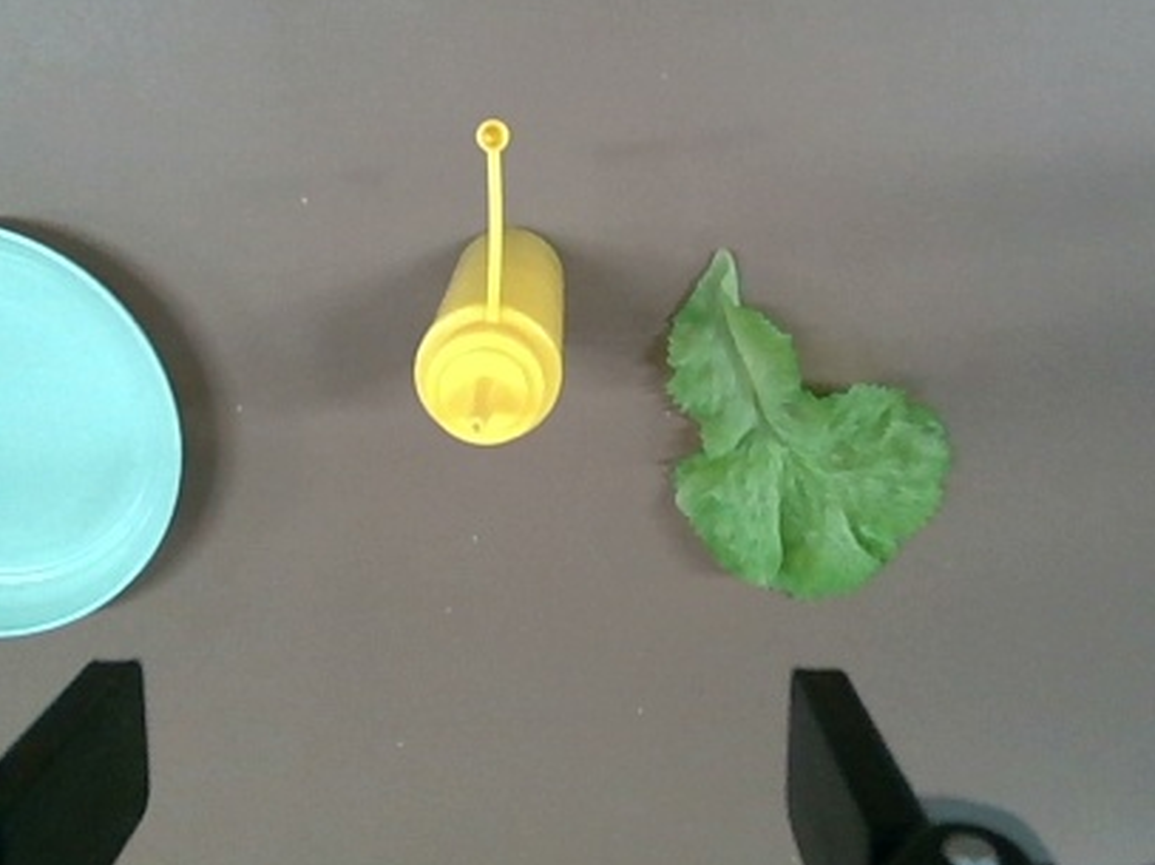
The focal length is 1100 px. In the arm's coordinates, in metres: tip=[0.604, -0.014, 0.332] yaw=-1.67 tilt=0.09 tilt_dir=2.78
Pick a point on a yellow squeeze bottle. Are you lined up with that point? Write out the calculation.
Yellow squeeze bottle: at (489, 358)
Spot straight below the gripper: (521, 366)
Gap right in the picture ≈ -0.010 m
Gap up in the picture ≈ 0.003 m
Picture right, in the arm's axes = (cos(yaw), sin(yaw)) = (cos(-1.67), sin(-1.67)) = (-0.099, -0.995)
Picture up, in the arm's axes = (-sin(yaw), cos(yaw)) = (0.995, -0.099)
Move = gap right × picture right + gap up × picture up = -0.010 × (-0.099, -0.995) + 0.003 × (0.995, -0.099) = (0.004, 0.010) m
New position = tip + move = (0.604, -0.014) + (0.004, 0.010) = (0.608, -0.004) m
Length of the move = √(0.004² + 0.010²) = 0.011 m
Lined up (within 0.02 m)? 0.011 < 0.02, so yes
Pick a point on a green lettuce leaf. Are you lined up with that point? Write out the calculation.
Green lettuce leaf: at (804, 489)
Spot straight below the gripper: (521, 366)
Gap right in the picture ≈ 0.120 m
Gap up in the picture ≈ -0.100 m
Picture right, in the arm's axes = (cos(yaw), sin(yaw)) = (cos(-1.67), sin(-1.67)) = (-0.099, -0.995)
Picture up, in the arm's axes = (-sin(yaw), cos(yaw)) = (0.995, -0.099)
Move = gap right × picture right + gap up × picture up = 0.120 × (-0.099, -0.995) + (-0.100) × (0.995, -0.099) = (-0.111, -0.109) m
New position = tip + move = (0.604, -0.014) + (-0.111, -0.109) = (0.493, -0.123) m
Length of the move = √((-0.111)² + (-0.109)²) = 0.156 m
Lined up (within 0.02 m)? 0.156 ≥ 0.02, so no
